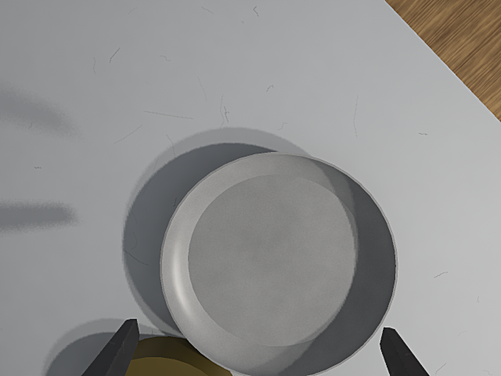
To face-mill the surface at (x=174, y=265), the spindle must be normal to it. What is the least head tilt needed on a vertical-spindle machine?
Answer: 38°.
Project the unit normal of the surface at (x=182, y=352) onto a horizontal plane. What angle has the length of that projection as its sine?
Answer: 90°.
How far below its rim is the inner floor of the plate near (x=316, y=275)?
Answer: 1.5 cm.
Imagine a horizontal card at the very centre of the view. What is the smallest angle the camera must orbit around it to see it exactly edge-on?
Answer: 83°.
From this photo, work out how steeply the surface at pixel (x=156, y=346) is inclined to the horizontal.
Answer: 90°.
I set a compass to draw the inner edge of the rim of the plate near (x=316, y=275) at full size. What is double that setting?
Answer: 15.2 cm.
